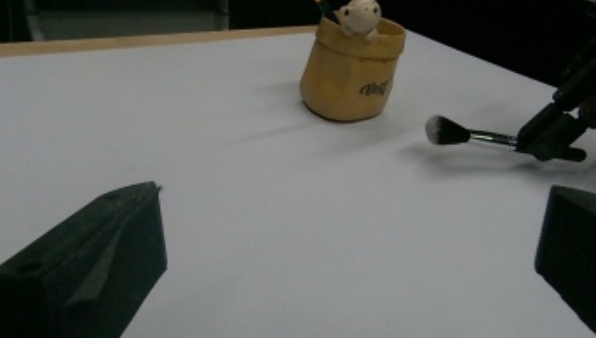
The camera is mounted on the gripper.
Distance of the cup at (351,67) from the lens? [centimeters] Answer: approx. 30.6cm
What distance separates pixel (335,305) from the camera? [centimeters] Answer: approx. 17.7cm
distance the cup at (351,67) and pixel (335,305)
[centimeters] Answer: approx. 19.7cm
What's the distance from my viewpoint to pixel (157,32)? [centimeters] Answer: approx. 164.9cm
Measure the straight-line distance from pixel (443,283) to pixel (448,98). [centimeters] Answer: approx. 28.6cm
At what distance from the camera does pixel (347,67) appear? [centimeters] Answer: approx. 30.7cm
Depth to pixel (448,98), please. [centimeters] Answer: approx. 42.7cm
